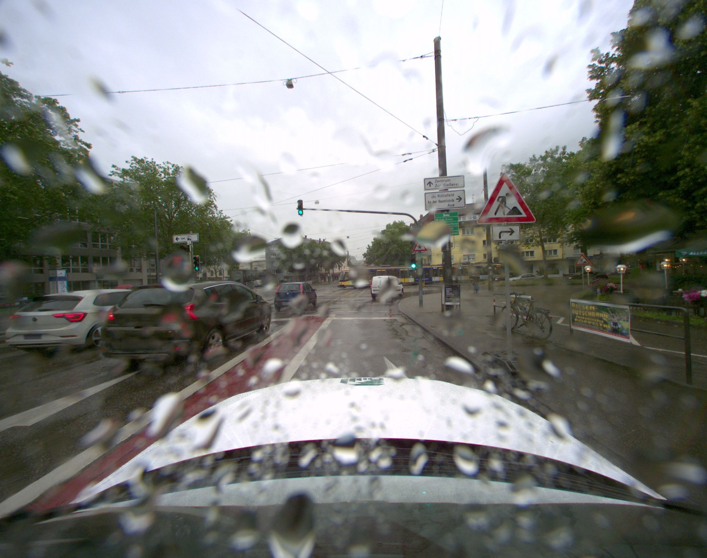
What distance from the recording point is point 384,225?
39.6 ft

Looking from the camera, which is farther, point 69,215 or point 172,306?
point 69,215

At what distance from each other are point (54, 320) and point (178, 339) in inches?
152

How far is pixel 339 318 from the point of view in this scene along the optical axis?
34.5ft

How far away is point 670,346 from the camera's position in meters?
6.61

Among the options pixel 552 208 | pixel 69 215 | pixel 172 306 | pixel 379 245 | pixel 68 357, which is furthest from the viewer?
pixel 379 245

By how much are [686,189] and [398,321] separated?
14.8 metres

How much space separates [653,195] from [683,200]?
203 centimetres

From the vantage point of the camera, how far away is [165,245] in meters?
40.5

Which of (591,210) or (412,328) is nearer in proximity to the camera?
(412,328)

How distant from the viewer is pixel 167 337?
441cm

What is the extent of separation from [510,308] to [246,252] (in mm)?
78695

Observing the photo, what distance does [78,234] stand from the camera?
42193 millimetres

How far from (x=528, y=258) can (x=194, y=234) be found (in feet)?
186

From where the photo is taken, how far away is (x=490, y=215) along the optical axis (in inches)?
151

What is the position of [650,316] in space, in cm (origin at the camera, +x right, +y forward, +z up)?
(1169, 1061, -155)

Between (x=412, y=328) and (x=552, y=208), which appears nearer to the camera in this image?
(x=412, y=328)

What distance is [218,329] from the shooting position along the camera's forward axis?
17.2 ft

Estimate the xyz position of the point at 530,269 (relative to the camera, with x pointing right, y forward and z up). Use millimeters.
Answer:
(36724, 56562, 1647)

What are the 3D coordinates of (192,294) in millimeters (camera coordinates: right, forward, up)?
(-2949, 4714, -295)

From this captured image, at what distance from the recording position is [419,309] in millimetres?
13132

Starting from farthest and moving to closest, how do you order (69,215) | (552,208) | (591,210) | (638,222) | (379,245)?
(379,245)
(69,215)
(552,208)
(591,210)
(638,222)

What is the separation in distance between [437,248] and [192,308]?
384 inches
